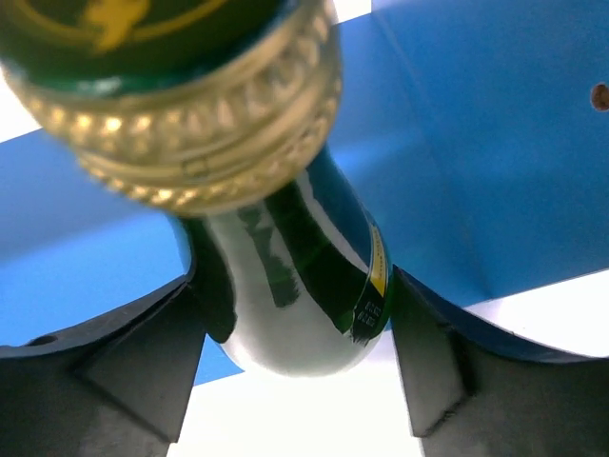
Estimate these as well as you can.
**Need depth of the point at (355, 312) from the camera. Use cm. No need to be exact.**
12cm

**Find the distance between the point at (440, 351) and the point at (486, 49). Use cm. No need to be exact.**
9cm

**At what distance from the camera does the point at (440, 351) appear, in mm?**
86mm

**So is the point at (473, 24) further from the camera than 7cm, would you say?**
Yes

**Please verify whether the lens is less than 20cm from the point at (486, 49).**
Yes

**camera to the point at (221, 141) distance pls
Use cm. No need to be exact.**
6cm

